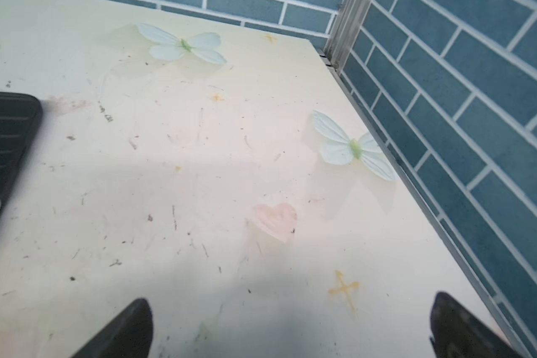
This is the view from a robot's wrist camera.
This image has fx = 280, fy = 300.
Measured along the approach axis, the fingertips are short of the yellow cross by 0.075m.
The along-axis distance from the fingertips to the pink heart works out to 0.112m.
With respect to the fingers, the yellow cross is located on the right.
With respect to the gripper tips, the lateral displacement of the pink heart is 0.006m to the left.
